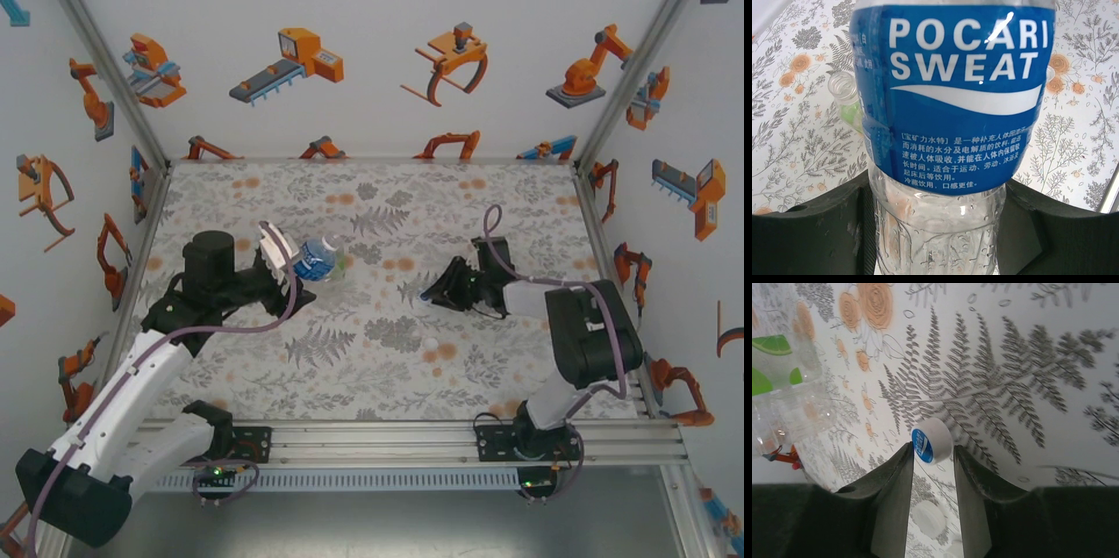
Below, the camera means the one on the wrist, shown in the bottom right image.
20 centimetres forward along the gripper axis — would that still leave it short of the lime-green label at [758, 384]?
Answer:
No.
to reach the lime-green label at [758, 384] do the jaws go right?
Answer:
No.
